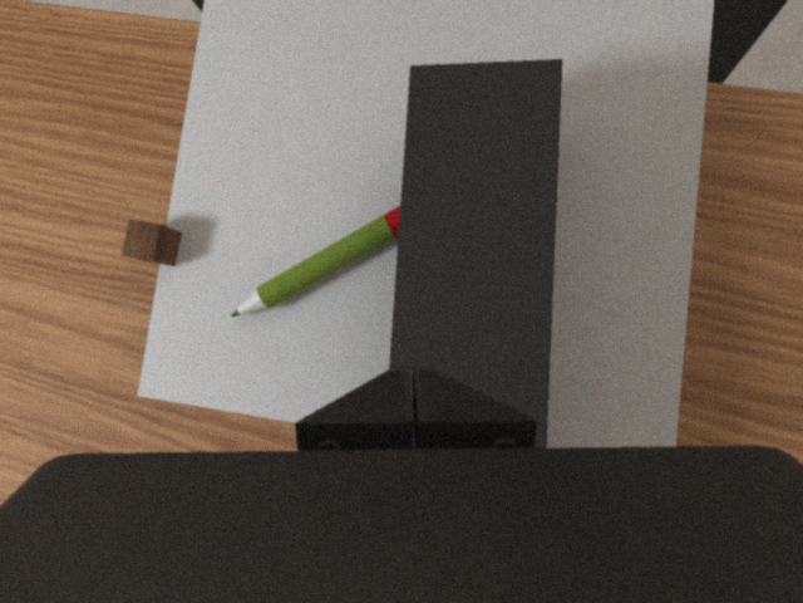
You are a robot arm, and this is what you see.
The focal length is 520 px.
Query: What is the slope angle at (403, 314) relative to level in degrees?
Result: 0
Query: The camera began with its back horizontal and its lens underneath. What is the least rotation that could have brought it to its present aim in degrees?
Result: 13
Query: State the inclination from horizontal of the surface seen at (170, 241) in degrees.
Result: 90
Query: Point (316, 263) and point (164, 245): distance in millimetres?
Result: 102
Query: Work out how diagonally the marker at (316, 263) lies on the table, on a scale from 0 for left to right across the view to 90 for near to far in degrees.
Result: 27
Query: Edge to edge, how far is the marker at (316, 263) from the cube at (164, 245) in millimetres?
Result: 56
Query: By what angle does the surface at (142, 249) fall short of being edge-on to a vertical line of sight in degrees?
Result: 90
